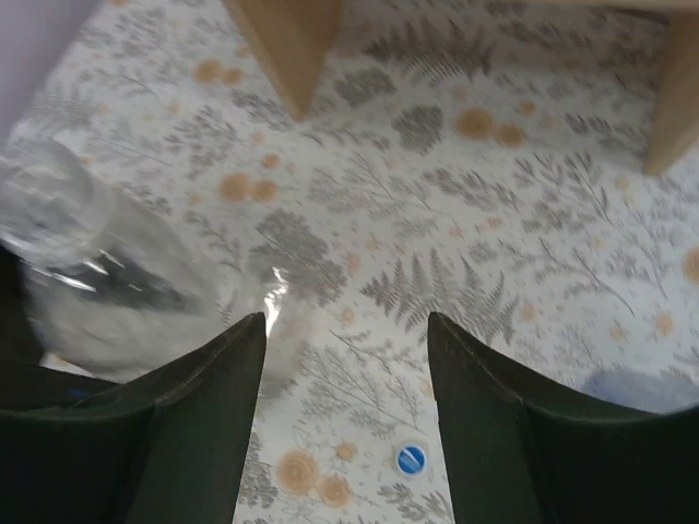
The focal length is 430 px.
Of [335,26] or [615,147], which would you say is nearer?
[615,147]

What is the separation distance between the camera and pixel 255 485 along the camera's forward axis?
0.428m

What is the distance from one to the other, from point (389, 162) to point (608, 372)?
0.994ft

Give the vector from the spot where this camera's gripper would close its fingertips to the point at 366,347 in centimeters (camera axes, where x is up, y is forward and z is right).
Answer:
(-6.3, 28.9, 1.8)

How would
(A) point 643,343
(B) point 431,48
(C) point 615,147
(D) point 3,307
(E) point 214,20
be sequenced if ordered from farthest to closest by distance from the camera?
(E) point 214,20 > (B) point 431,48 > (C) point 615,147 > (A) point 643,343 > (D) point 3,307

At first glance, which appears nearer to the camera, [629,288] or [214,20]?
[629,288]

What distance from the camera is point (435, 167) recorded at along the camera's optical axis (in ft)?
1.543

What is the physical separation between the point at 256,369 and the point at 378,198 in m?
0.365

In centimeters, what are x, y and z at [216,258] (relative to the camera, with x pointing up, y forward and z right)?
(1.0, 49.9, -15.5)

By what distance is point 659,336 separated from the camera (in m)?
0.385

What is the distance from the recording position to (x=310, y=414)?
17.07 inches

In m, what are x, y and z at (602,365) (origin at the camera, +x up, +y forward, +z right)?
(-0.090, 0.389, 0.231)

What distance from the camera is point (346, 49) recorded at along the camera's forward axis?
533 millimetres

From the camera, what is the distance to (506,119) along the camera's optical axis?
467 millimetres

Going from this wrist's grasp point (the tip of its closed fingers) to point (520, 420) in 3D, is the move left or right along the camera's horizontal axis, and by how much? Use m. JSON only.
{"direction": "right", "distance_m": 0.028}

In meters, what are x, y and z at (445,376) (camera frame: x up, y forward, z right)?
(-0.031, 0.120, 0.027)

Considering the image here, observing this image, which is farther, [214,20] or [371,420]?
[214,20]

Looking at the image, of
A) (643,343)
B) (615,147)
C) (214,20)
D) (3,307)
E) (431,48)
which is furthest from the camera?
(214,20)

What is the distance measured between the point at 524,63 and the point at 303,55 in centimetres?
24.9

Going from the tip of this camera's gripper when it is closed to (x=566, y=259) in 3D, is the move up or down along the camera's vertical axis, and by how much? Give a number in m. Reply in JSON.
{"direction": "up", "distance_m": 0.026}

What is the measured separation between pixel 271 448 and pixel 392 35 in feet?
1.626

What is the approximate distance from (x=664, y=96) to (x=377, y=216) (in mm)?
303

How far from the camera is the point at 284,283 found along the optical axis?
0.474 meters

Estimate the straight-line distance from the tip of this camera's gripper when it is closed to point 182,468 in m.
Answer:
0.080

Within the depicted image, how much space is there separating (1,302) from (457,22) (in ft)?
1.732

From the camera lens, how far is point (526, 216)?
1.432 feet

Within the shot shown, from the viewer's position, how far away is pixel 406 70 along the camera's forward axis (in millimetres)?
508
